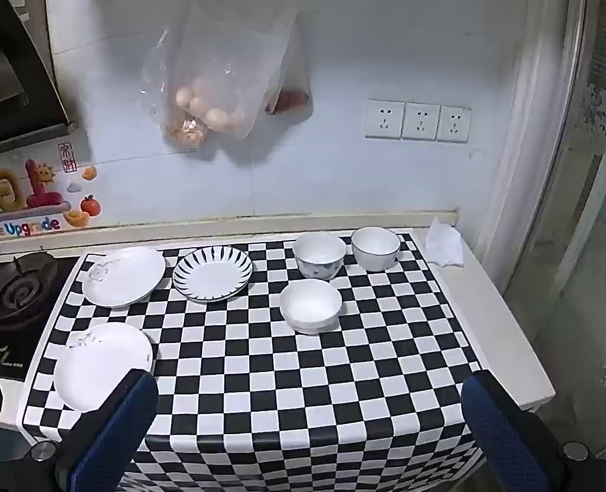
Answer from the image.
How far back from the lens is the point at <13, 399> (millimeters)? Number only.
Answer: 493
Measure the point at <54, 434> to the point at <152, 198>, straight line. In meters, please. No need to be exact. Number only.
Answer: 0.60
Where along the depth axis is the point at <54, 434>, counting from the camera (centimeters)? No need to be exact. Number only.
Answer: 46
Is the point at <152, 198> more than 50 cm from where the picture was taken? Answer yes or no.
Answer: yes
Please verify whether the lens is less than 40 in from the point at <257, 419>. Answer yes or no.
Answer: yes
